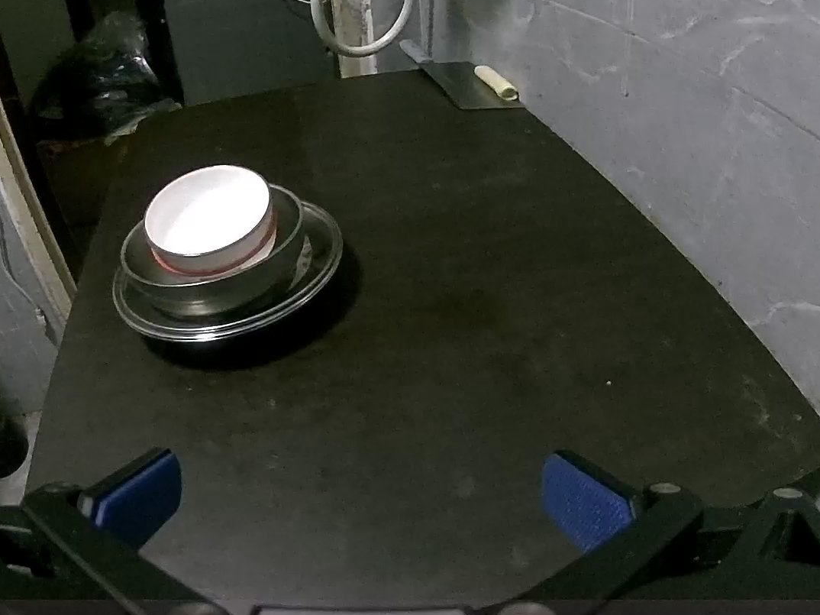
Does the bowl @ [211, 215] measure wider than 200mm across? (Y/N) N.
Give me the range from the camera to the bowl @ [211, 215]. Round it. 36cm or so.
